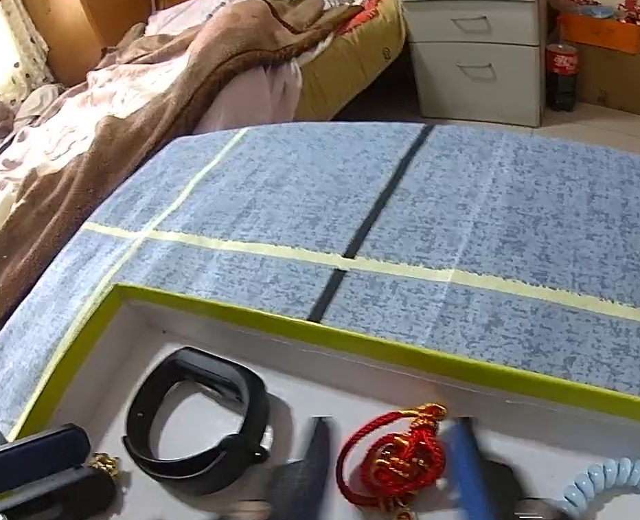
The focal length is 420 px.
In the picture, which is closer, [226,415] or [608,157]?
[226,415]

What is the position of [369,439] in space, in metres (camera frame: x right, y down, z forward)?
(0.015, 0.059, 0.129)

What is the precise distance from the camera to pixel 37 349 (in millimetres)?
233

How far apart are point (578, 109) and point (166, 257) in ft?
4.526

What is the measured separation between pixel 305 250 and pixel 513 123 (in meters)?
1.188

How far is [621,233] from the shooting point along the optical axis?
6.12 inches

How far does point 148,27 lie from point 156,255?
2.014 metres

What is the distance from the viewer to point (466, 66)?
1.100m

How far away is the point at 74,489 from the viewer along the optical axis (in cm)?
11.2

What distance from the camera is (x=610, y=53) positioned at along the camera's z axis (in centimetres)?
98.3

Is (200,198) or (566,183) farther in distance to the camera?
(200,198)

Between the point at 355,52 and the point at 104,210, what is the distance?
85.5 cm

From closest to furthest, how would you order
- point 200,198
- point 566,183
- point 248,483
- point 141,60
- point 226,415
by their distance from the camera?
point 248,483, point 226,415, point 566,183, point 200,198, point 141,60

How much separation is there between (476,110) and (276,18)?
652mm

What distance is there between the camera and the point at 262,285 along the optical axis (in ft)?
0.664

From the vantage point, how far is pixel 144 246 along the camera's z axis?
0.873 ft

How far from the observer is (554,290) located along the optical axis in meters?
0.148

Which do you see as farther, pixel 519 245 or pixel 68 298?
pixel 68 298

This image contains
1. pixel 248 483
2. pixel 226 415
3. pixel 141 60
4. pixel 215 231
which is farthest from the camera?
pixel 141 60

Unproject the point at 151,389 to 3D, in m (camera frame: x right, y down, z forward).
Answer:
(-0.073, 0.051, 0.162)

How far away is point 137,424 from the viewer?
0.154m

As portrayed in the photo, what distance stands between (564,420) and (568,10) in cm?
140.0

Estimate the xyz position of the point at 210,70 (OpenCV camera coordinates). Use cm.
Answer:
(-19.9, -33.2, 67.0)
